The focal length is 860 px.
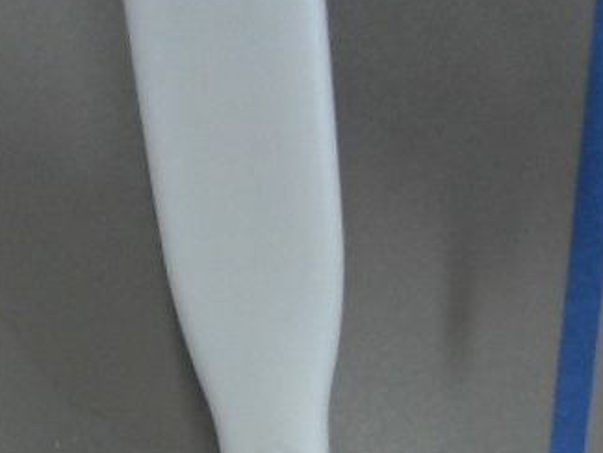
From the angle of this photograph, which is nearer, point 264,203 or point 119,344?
point 264,203

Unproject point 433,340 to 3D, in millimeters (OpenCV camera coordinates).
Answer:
(36, 31, 236)

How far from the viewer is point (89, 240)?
22.7 centimetres

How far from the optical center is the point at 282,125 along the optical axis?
0.175 meters

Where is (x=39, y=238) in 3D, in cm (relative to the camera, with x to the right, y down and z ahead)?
(-7.0, 0.3, 22.7)

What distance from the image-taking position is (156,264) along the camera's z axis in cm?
22.9

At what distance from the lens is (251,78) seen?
17.4 centimetres

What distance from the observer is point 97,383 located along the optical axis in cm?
23.3

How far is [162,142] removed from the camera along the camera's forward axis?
0.572 feet

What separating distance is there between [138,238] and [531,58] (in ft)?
0.367

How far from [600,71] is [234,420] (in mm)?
131

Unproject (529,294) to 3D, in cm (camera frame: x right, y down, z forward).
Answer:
(6.1, 1.9, 23.6)

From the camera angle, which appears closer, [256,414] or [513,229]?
[256,414]

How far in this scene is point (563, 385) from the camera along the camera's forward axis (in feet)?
0.787

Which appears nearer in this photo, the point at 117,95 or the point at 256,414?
the point at 256,414

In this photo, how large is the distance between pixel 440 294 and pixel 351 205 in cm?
3.4

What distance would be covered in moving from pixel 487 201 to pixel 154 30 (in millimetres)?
103

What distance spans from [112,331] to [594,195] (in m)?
0.134

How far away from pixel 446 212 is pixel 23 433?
13.2 cm

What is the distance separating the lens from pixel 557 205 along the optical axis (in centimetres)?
23.3

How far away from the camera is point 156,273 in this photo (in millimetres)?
229
